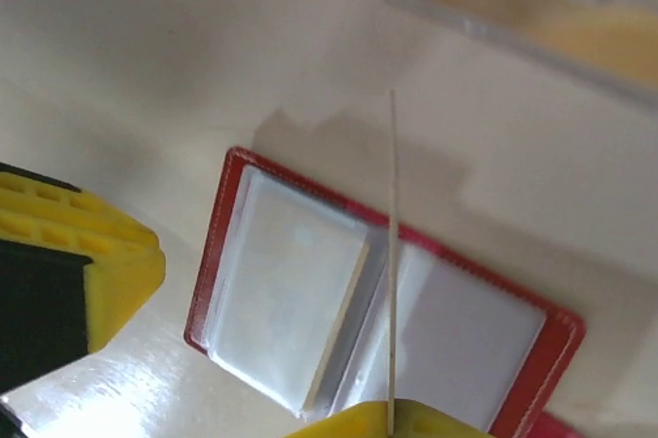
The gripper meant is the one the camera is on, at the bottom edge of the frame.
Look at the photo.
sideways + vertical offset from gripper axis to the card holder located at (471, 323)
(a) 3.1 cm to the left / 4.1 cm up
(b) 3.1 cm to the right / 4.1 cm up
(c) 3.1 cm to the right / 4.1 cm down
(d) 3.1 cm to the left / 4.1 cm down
c
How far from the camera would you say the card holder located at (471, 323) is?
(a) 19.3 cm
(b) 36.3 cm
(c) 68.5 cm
a
